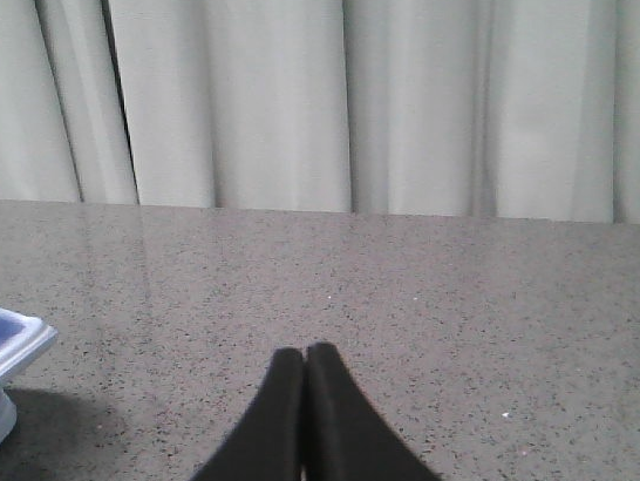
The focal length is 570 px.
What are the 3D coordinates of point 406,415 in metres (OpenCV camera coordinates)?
(0.053, 0.108, 0.360)

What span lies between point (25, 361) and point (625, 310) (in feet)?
1.437

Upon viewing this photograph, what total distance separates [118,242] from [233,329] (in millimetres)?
222

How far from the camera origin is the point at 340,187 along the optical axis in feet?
2.208

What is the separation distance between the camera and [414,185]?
66.3 centimetres

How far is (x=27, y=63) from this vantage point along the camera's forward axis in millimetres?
658

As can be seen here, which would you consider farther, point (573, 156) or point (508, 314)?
point (573, 156)

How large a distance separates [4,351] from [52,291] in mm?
253

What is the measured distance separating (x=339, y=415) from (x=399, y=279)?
0.444 meters

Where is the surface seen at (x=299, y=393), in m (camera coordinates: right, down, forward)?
(-0.003, 0.025, 0.093)

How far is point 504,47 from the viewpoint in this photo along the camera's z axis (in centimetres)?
60.4

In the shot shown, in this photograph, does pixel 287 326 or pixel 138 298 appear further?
pixel 138 298

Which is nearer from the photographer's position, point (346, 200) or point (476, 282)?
point (476, 282)

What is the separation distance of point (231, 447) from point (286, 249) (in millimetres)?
506

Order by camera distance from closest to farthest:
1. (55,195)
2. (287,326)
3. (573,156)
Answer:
1. (287,326)
2. (573,156)
3. (55,195)

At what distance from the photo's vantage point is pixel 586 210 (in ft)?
2.125

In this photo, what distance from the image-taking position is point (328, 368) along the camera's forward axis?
0.333ft

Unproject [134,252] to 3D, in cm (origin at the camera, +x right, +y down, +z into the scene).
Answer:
(-18.8, 1.2, 57.8)

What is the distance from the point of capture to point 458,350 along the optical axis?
42.4cm

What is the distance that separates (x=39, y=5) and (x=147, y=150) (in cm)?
19.8

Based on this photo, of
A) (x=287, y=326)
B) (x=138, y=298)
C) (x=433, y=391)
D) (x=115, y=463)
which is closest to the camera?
(x=115, y=463)

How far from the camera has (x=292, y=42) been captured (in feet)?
2.023

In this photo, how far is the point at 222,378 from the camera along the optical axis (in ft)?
1.291
